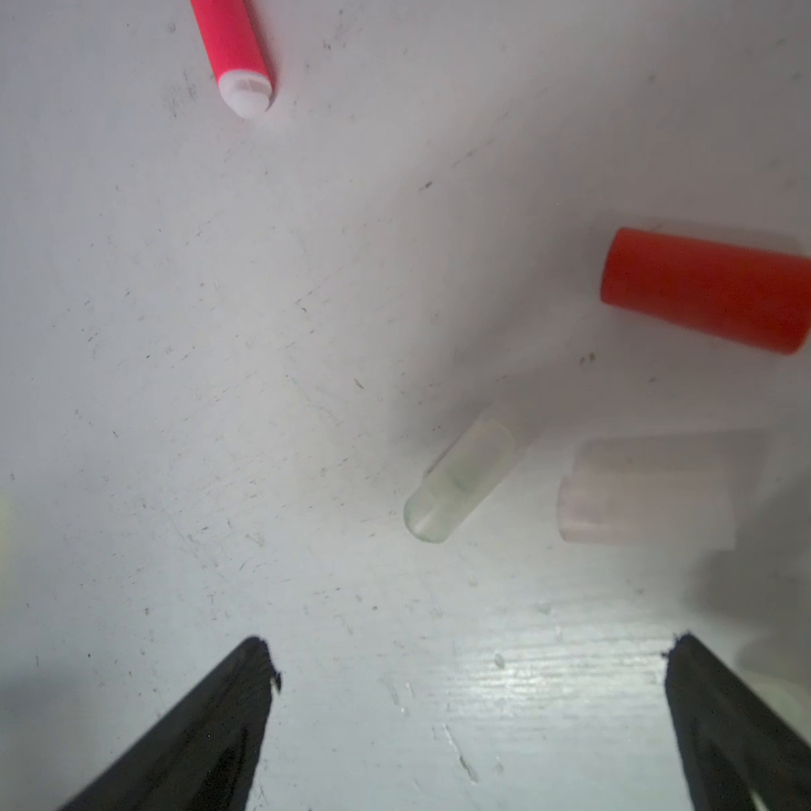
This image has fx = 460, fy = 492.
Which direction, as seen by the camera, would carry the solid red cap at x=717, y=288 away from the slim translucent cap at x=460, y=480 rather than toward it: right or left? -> right
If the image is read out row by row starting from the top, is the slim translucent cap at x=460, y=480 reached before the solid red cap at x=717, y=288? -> no
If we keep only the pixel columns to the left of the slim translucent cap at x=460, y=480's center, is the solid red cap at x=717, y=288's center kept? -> no
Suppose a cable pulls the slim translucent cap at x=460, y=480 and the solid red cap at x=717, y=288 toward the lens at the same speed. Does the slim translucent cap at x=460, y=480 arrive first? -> no
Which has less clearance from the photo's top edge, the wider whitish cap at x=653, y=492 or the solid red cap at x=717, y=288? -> the solid red cap
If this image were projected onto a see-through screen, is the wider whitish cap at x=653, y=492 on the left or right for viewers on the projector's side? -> right
